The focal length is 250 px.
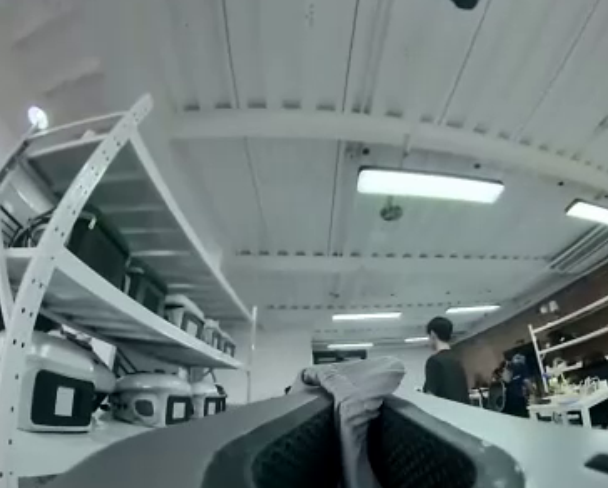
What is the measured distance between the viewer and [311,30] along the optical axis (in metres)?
1.241

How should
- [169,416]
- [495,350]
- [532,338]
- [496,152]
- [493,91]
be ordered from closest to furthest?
[169,416], [493,91], [496,152], [532,338], [495,350]

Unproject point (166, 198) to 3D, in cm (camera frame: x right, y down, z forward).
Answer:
(-53.8, -18.1, 95.4)

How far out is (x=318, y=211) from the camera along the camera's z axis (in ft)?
8.633

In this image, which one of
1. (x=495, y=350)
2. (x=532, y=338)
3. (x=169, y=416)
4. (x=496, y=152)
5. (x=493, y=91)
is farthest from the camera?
(x=495, y=350)

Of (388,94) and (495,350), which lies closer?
(388,94)

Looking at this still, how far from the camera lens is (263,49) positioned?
1.354 meters

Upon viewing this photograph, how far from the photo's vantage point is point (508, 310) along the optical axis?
12.344 feet

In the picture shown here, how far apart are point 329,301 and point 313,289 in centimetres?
51.1

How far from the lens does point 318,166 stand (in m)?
2.127

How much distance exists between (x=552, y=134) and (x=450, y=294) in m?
3.234

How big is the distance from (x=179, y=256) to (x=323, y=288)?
293.8 cm

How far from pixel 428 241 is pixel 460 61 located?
2.168 meters

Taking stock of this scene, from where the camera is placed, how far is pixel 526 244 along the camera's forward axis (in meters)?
2.796

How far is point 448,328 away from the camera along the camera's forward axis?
1649mm

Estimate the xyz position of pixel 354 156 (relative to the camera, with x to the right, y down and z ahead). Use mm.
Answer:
(399, -724, 1987)

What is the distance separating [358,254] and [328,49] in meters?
2.471

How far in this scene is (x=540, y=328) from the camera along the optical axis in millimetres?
3213

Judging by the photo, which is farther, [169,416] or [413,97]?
[413,97]

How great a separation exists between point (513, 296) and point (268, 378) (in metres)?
5.057

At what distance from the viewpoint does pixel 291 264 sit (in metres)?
3.345

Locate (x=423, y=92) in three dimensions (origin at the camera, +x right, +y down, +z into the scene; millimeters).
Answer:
(766, -1053, 1462)

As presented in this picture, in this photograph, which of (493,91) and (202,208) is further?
(202,208)
